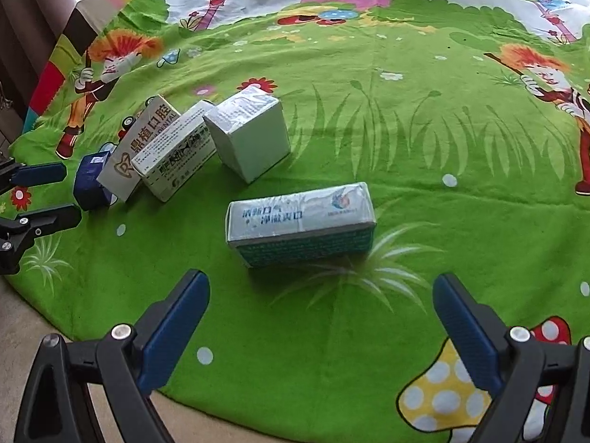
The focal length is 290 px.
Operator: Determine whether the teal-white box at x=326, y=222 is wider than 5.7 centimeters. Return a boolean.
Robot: False
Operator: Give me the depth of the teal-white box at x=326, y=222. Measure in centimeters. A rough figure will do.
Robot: 13 centimeters.
